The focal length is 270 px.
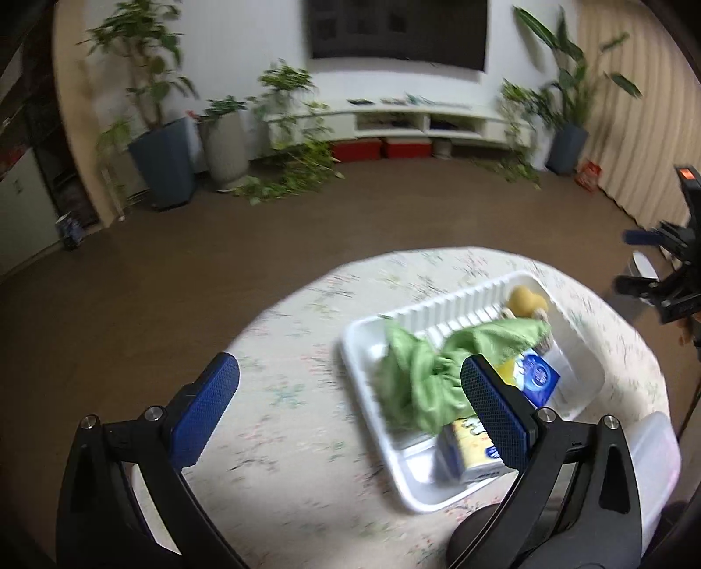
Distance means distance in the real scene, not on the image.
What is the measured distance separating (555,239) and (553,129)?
1319mm

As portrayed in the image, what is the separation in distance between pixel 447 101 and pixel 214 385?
7.411 feet

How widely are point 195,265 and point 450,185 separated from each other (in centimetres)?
145.6

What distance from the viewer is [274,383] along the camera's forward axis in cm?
25.0

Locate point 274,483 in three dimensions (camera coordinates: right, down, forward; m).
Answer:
(-0.065, 0.177, 0.179)

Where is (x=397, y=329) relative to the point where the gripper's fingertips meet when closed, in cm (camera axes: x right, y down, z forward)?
(3.9, 0.5, 8.2)

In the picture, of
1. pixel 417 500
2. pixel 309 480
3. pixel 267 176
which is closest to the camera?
pixel 417 500

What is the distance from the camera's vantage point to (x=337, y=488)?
17.9 cm

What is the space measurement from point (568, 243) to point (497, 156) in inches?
46.92

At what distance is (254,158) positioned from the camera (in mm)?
1579

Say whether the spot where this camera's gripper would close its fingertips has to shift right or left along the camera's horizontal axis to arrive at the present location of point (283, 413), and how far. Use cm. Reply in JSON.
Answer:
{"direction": "left", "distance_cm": 6.1}

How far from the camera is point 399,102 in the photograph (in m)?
1.508

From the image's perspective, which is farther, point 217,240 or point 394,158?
point 394,158

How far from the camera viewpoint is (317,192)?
1422 millimetres

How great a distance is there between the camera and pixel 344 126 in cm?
141.0

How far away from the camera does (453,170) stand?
1655 mm

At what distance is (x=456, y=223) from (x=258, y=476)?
4.194 ft

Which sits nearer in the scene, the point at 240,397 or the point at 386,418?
the point at 386,418

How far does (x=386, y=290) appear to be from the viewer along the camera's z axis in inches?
13.11

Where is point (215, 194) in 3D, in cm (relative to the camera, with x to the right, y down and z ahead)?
(-83.3, -53.5, 149.6)

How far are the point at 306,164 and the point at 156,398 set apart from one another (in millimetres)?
1364

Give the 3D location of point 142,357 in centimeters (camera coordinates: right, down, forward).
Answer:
(-74.6, 28.0, 74.2)

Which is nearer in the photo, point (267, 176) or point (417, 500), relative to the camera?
point (417, 500)

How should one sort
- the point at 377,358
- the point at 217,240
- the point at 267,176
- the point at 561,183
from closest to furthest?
1. the point at 377,358
2. the point at 217,240
3. the point at 267,176
4. the point at 561,183

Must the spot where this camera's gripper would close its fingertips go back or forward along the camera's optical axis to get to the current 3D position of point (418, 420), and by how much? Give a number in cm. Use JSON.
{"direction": "forward", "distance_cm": 3.4}

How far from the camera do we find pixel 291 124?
1303 millimetres

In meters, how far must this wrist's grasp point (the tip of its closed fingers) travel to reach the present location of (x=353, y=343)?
0.123
